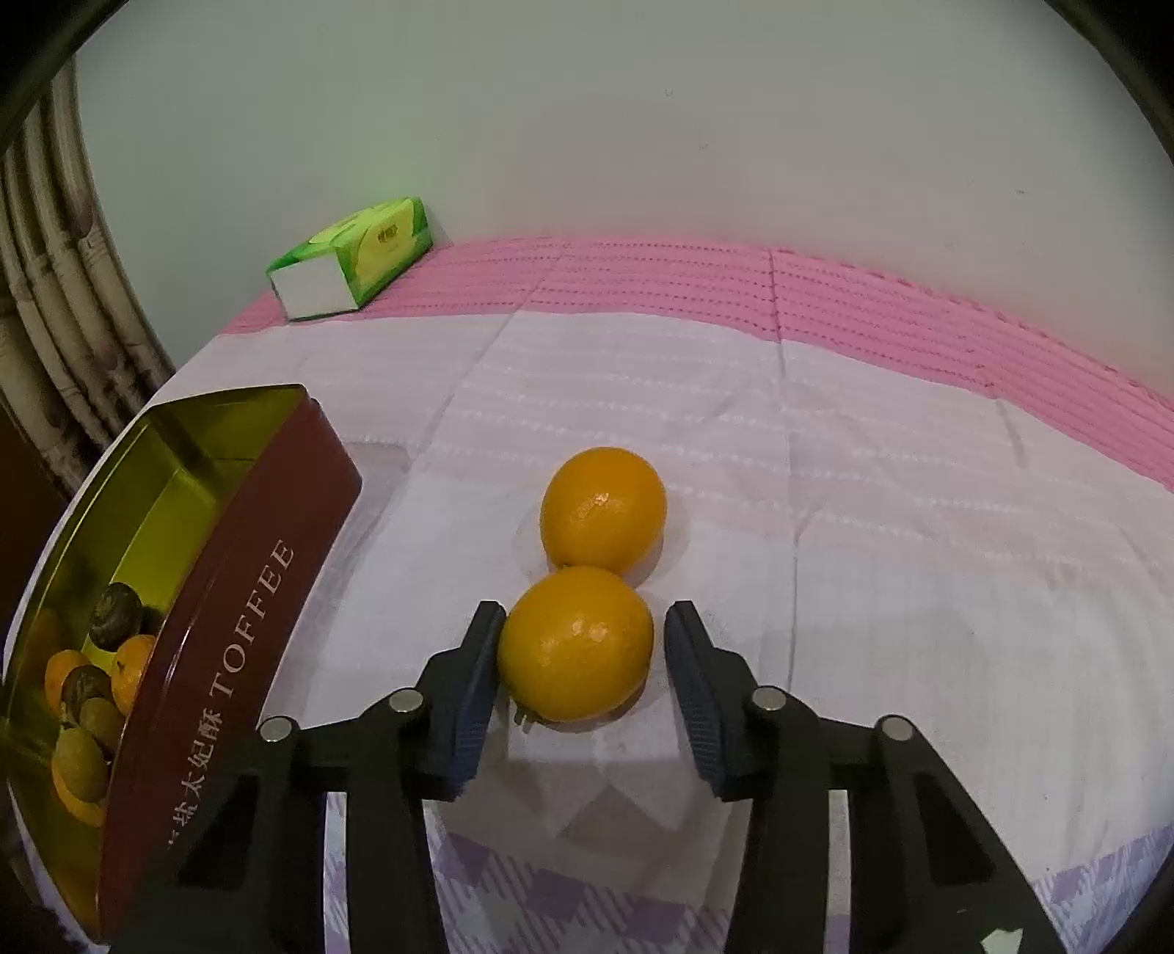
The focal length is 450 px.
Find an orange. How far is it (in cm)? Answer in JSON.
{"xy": [577, 637], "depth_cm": 9.5}
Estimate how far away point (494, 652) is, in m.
0.103
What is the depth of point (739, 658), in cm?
9.1
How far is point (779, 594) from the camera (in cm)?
12.8
